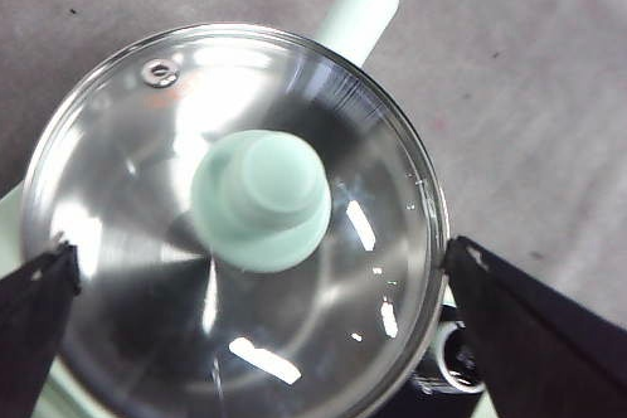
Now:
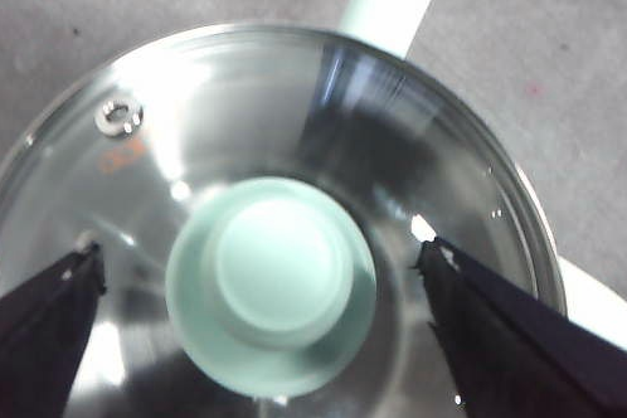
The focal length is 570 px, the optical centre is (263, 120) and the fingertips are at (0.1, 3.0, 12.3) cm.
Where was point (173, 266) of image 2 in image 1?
[197, 173]
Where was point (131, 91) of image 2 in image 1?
[173, 57]
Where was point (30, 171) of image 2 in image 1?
[90, 97]
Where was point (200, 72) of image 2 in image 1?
[221, 54]
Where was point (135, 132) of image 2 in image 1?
[169, 87]
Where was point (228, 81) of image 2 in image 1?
[239, 65]
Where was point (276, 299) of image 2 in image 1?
[278, 191]
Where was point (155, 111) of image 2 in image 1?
[186, 75]
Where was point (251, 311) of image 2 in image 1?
[261, 195]
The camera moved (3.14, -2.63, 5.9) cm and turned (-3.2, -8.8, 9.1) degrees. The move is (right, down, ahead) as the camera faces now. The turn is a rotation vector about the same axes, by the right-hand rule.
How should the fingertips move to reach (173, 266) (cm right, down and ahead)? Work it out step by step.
Same point in image 1: (197, 173)
Lens distortion: small
With the camera's turn undone = (197, 173) rotated by (3.2, 8.8, -9.1) degrees = (291, 144)
Disparity in y = 144 - 266 = -122 px
Pixels from centre = 144 - 120 = 24 px
Depth = (focal length * move down - pixels from centre * move ahead) / disparity = (570 * (-2.63) - 24 * 5.9) / (-122) = (-1499.1 - 141.6) / (-122) = -1640.7 / (-122) = 13.4 cm
Right of the camera = (x - centre x) * depth / focal length = (173 - 263) * 13.4 / 570 = -2.1 cm
Down from the camera = (y - centre y) * depth / focal length = (266 - 120) * 13.4 / 570 = 3.4 cm
From the fingertips = (right, down, depth) - fingertips = (-2.1, 3.4, 13.4) - (0.1, 3.0, 12.3) = (-2.2, 0.4, 1.1) cm
Between the fingers? maybe
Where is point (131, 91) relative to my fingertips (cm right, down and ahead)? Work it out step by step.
Same point in image 1: (173, 57)
Lens distortion: small
With the camera's turn undone = (173, 57) rotated by (3.2, 8.8, -9.1) degrees = (249, 34)
Disparity in x = 249 - 131 = 118 px
Pixels from centre = 249 - 263 = -14 px
Depth = (focal length * move right - pixels from centre * move ahead) / disparity = (570 * 3.14 - (-14) * 5.9) / 118 = (1789.8 - (-82.6)) / 118 = 1872.4 / 118 = 15.9 cm
Right of the camera = (x - centre x) * depth / focal length = (131 - 263) * 15.9 / 570 = -3.7 cm
Down from the camera = (y - centre y) * depth / focal length = (91 - 120) * 15.9 / 570 = -0.8 cm
From the fingertips = (right, down, depth) - fingertips = (-3.7, -0.8, 15.9) - (0.1, 3.0, 12.3) = (-3.8, -3.8, 3.6) cm
Between the fingers? no
